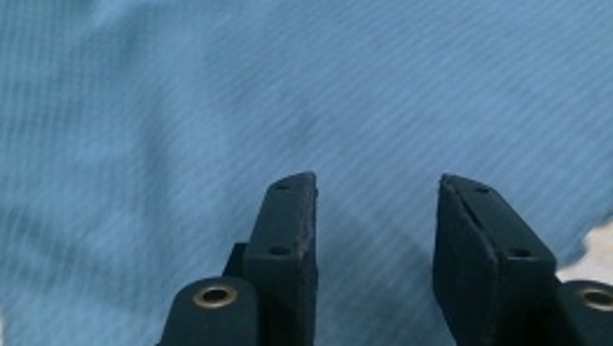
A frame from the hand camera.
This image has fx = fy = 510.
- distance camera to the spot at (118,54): 15.1 centimetres
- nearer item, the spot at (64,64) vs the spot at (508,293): The spot at (508,293)
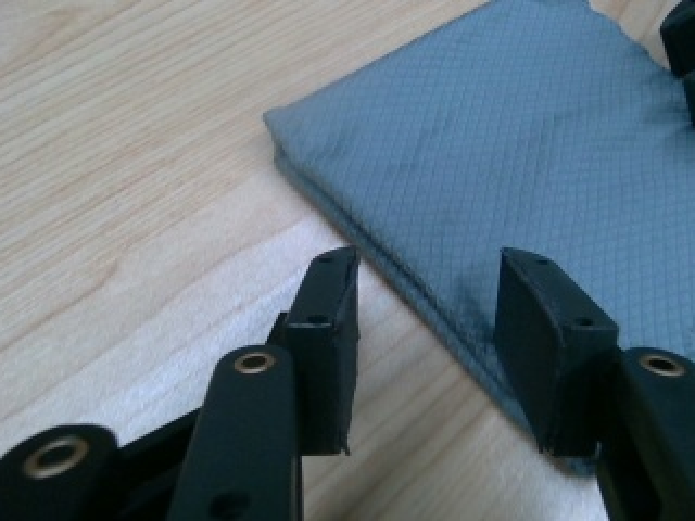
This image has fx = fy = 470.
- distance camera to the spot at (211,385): 6.5 centimetres
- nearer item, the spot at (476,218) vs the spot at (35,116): The spot at (476,218)
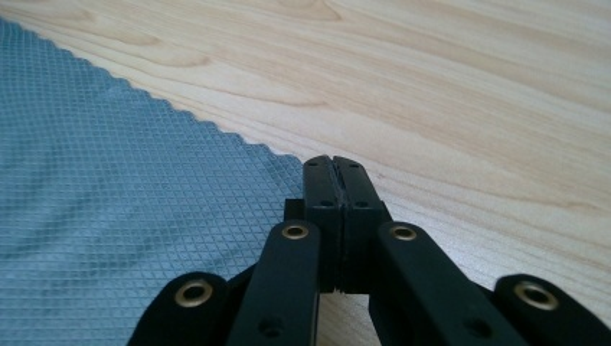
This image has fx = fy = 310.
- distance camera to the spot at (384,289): 7.0 centimetres
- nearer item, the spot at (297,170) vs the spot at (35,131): The spot at (297,170)
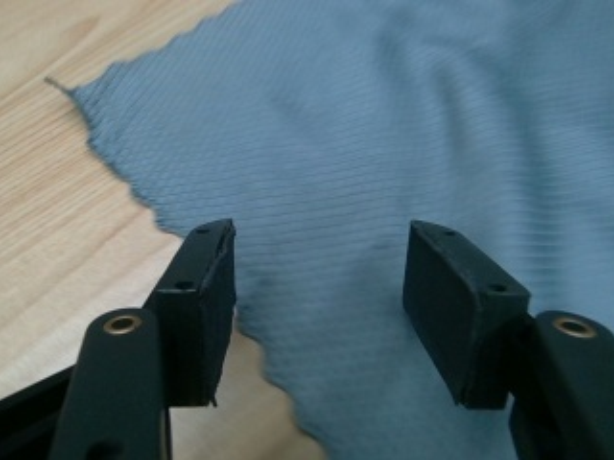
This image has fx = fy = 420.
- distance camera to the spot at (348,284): 11.6 centimetres
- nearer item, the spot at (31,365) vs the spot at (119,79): The spot at (31,365)
